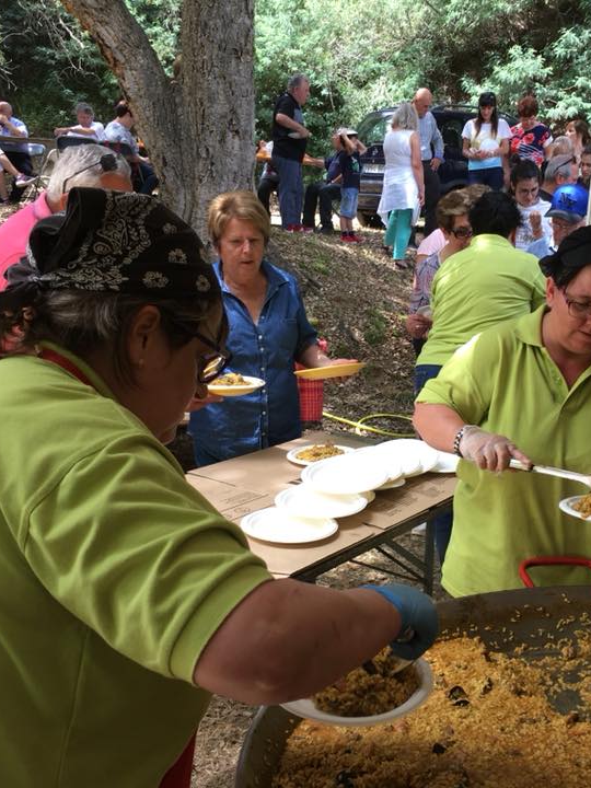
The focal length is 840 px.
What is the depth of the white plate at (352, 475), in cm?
339.3
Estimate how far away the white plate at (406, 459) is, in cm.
374.6
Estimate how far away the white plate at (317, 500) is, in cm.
317.8
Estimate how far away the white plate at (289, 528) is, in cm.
298.4
